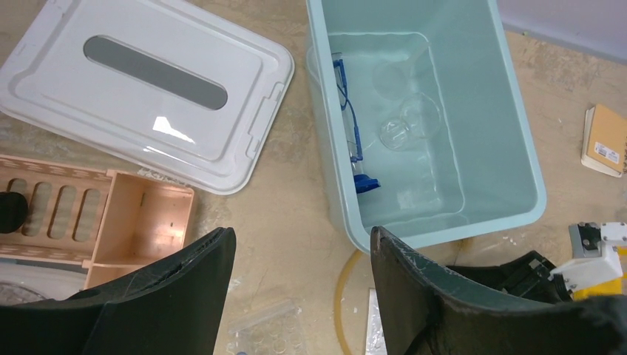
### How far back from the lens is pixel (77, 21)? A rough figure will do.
The camera is 37 cm from pixel (77, 21).

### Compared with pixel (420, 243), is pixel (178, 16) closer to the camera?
no

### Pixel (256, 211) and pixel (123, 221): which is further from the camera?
That's pixel (256, 211).

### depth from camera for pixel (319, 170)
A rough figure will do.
I'd estimate 42 cm.

